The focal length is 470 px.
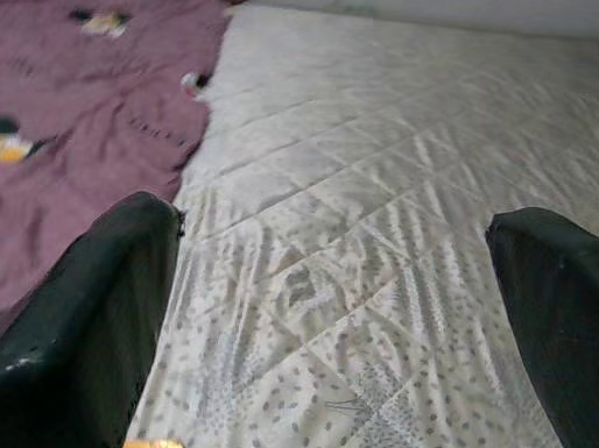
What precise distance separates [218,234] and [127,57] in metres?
0.490

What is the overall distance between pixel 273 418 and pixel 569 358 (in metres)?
0.394

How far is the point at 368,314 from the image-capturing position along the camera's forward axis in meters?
0.535

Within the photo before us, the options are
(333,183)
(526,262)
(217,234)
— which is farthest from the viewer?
(333,183)

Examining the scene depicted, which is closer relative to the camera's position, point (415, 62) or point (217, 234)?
point (217, 234)

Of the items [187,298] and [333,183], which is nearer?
[187,298]

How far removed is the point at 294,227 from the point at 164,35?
587 millimetres

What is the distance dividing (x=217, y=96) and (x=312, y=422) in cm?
61.0

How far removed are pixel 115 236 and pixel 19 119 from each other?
0.762 meters

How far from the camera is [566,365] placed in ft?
0.254

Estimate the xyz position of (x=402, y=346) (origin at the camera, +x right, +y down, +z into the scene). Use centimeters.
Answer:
(10.8, 12.8, 51.0)

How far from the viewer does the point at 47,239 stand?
528mm

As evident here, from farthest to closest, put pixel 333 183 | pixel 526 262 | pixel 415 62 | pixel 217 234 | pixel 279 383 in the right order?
pixel 415 62
pixel 333 183
pixel 217 234
pixel 279 383
pixel 526 262

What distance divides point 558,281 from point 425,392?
43.1 centimetres

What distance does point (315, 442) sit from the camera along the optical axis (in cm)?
42.4

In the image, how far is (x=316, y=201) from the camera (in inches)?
26.37

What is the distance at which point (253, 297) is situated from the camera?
533 mm

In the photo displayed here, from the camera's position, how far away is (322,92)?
2.993 feet

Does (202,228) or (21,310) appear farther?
(202,228)

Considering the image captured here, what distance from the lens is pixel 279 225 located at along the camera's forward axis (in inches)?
24.60

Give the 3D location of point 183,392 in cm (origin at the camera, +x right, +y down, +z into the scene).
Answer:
(-10.5, 15.3, 44.1)

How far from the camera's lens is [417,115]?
0.888 m

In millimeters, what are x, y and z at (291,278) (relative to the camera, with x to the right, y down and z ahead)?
(-9, 64, 561)
